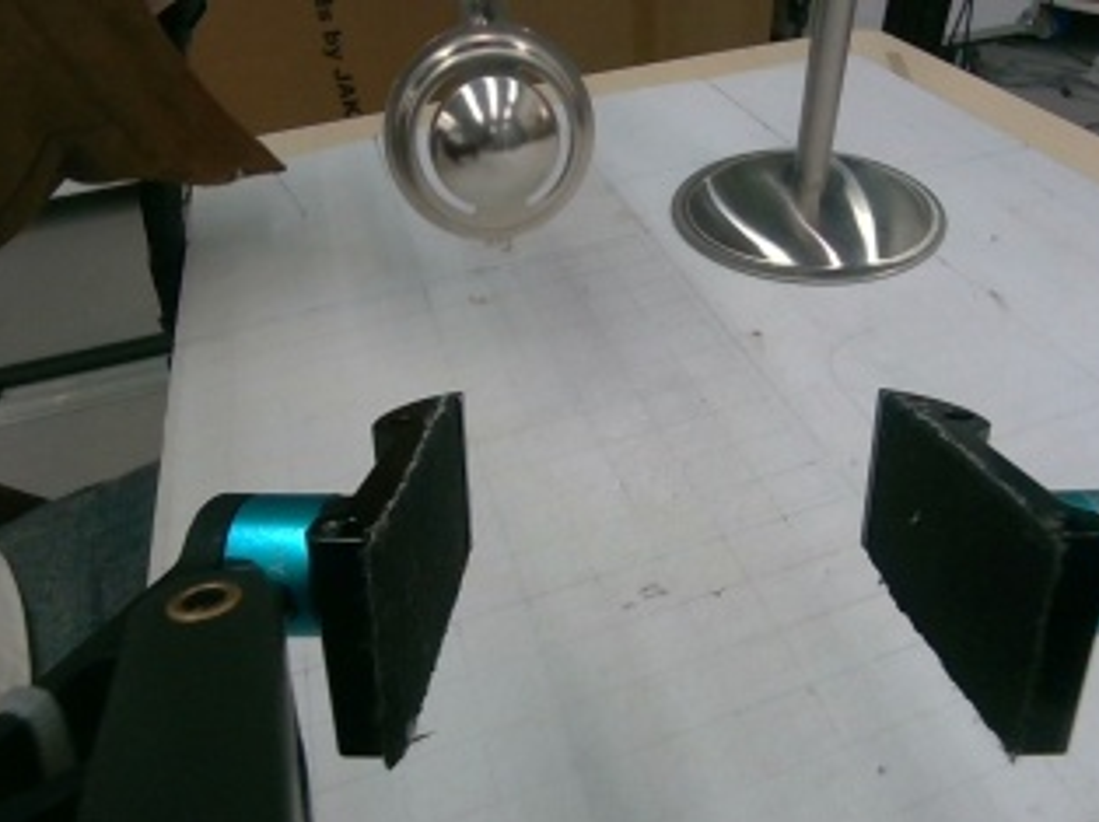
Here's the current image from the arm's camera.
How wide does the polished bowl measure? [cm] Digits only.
7.2
